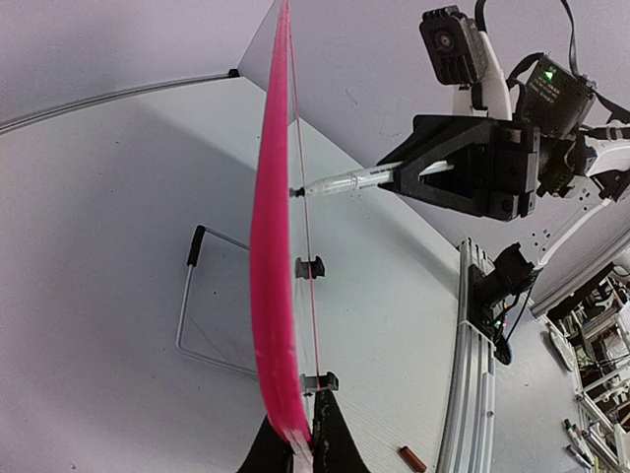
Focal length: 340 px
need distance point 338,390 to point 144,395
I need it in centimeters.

They're about 20.6 cm apart.

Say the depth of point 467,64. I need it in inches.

7.3 in.

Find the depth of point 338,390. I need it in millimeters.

Point 338,390 sits about 343 mm away.

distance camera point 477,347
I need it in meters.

It's roughly 0.522 m from the lens.

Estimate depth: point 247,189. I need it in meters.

Depth: 0.500 m.

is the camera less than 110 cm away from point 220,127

yes

